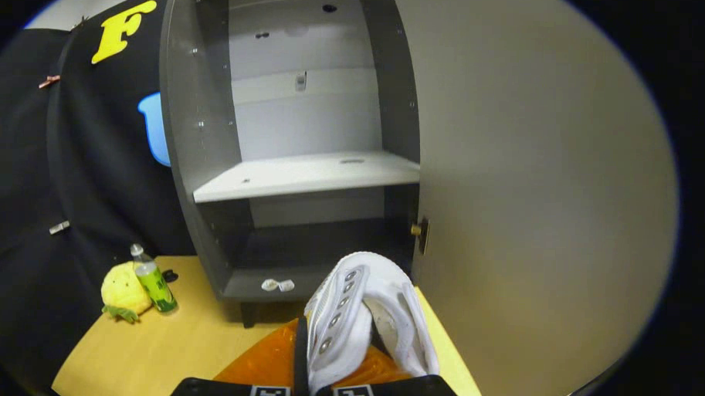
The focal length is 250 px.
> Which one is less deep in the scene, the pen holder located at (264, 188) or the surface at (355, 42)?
No pen holder in this image
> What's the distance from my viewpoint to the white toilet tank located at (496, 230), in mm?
Can't see any white toilet tank
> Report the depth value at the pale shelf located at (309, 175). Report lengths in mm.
365
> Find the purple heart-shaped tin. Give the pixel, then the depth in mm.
Can't see any purple heart-shaped tin
